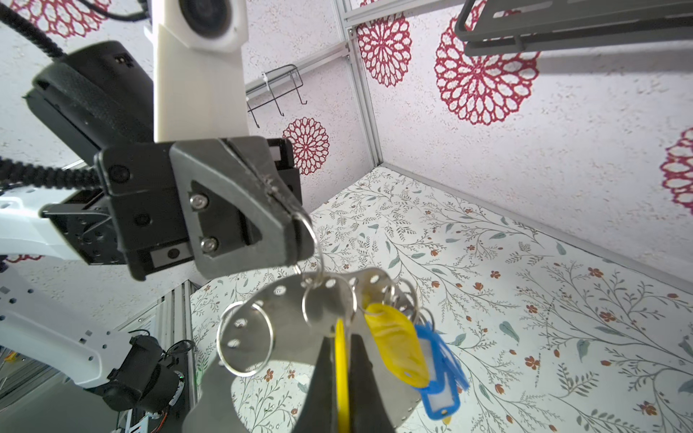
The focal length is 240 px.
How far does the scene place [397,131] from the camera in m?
0.767

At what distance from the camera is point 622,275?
0.388 metres

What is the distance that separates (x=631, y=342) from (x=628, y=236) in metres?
0.182

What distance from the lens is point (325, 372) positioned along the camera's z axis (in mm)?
73

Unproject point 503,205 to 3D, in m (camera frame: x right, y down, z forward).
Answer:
(0.381, -0.012, 0.580)

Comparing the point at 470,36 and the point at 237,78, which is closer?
the point at 237,78

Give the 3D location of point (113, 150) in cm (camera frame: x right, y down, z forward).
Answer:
(-9.9, -2.4, 10.3)

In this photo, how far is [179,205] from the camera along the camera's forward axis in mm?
124

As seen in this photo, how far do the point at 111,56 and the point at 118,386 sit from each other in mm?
449

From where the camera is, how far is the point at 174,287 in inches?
28.04

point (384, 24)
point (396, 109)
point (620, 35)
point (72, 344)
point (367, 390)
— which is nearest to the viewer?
point (367, 390)

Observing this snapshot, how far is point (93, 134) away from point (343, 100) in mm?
703

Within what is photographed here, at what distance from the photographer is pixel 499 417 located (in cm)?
31.4

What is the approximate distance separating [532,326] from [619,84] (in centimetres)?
34.6

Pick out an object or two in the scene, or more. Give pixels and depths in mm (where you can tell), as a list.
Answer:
- thin wire ring (309,228)
- blue keys (442,374)
- yellow key (340,360): 74 mm
- keyring (272,337)

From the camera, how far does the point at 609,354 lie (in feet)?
1.066

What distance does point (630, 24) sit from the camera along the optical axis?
23.6 cm

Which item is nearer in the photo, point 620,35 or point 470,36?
point 620,35
